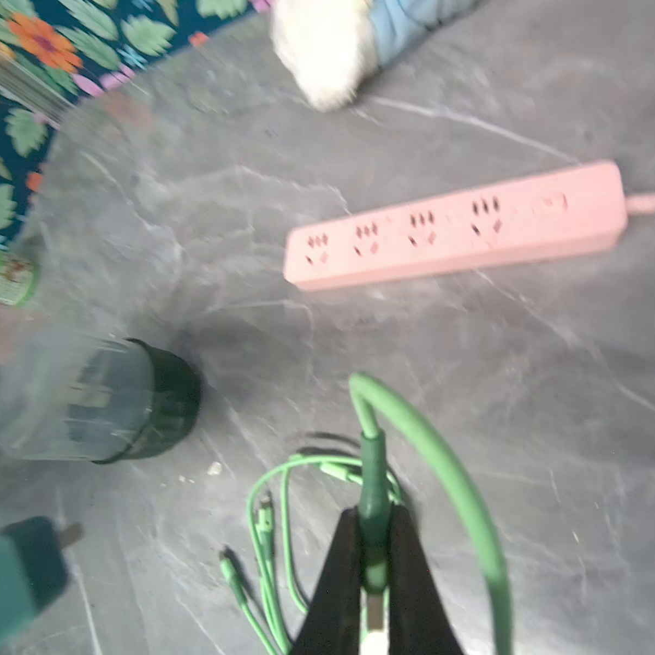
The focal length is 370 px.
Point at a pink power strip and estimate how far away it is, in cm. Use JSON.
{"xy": [557, 214], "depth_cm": 20.1}
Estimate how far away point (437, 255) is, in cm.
23.0
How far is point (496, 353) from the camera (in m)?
0.227
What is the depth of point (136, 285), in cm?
40.2
